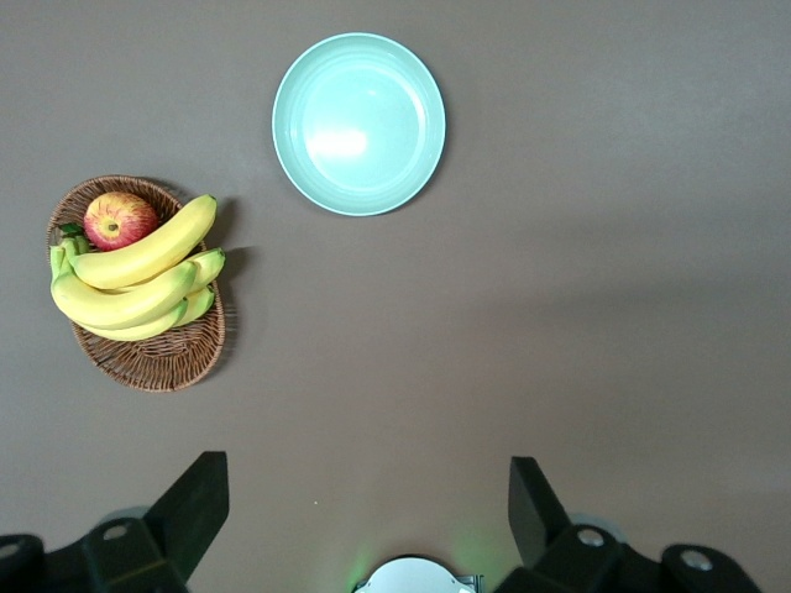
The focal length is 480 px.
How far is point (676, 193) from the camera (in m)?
0.567
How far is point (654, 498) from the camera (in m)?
0.666
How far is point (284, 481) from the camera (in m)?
0.692
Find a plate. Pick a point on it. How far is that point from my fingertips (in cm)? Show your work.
Where the fingertips would meet: pixel (369, 482), depth ~ 16.4 cm
Plate: pixel (359, 114), depth ~ 55.8 cm
Forward = object depth - fingertip depth = 55.8 - 16.4 = 39.4 cm
Right of the fingertips ~ -3.7 cm
Down from the fingertips ~ -28.1 cm
Straight-line distance = sqrt(forward**2 + right**2 + down**2) = sqrt(39.4**2 + (-3.7)**2 + (-28.1)**2) = 48.5 cm
